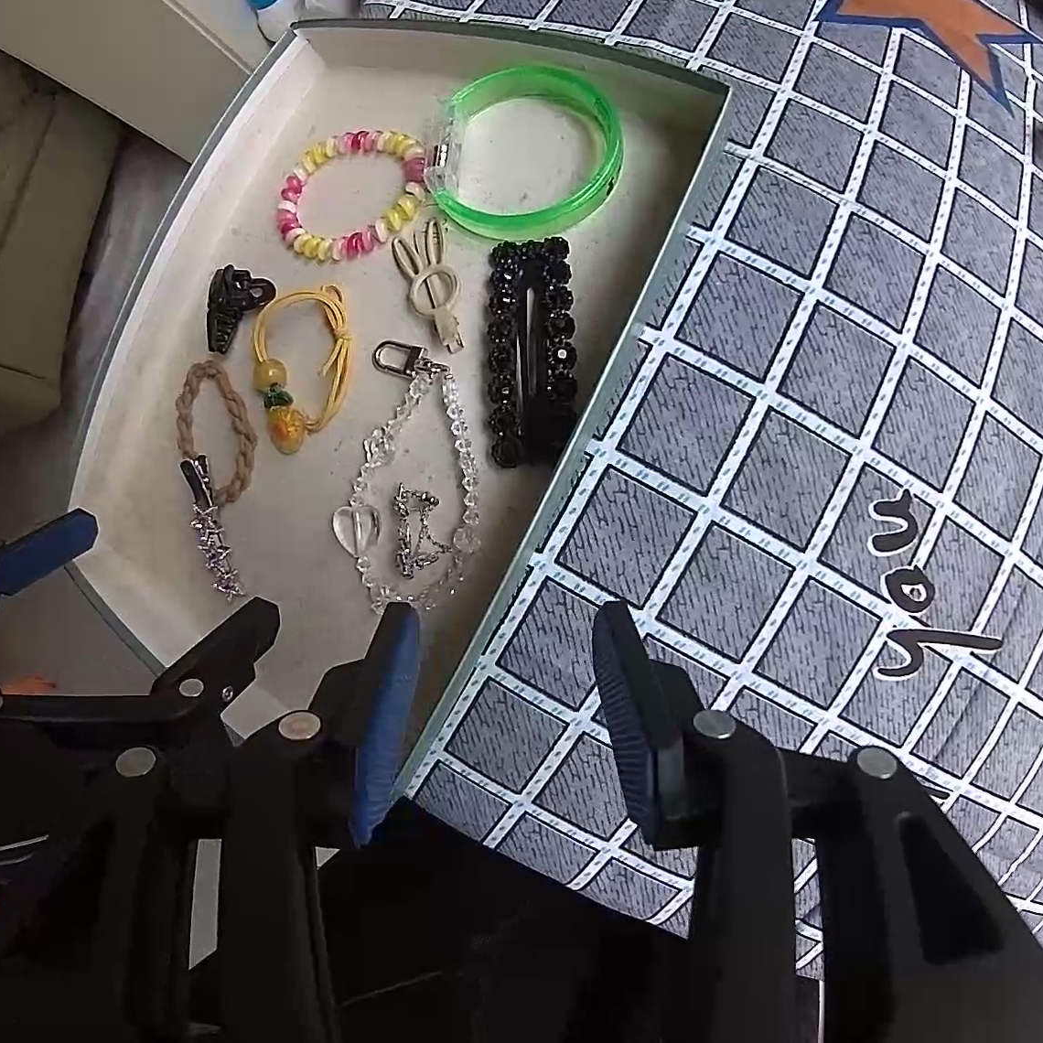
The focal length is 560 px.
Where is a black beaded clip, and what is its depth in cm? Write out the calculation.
Pixel: (530, 355)
Edges: (487, 353), (575, 352)
Span in pixels = sqrt((575 - 487)^2 + (353 - 352)^2) = 88 px
True span: about 2.9 cm
Depth = focal length * true span / span in pixels = 560 * 2.9 / 88 = 18.5 cm
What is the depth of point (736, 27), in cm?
17.4
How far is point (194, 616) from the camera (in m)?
0.228
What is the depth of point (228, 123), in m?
0.203
